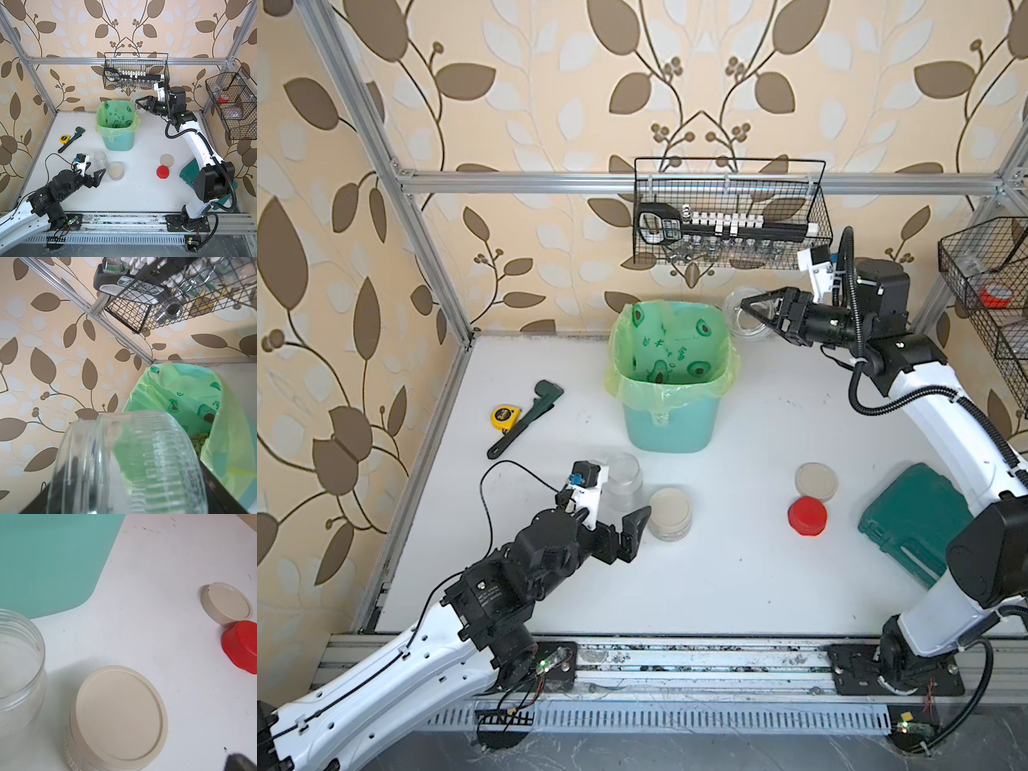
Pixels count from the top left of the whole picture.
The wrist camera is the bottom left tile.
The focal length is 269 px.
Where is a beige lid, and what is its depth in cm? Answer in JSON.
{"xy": [119, 715], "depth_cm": 21.7}
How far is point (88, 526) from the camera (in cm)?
25.0
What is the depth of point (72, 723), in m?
0.217
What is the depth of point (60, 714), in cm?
27.7
